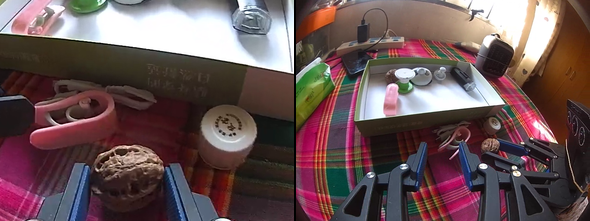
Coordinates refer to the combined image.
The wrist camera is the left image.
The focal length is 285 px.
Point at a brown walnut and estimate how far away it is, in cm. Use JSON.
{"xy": [128, 176], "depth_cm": 10.8}
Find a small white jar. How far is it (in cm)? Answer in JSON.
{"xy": [227, 135], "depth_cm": 12.1}
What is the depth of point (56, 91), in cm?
16.5
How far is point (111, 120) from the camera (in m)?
0.14
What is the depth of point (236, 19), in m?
0.18
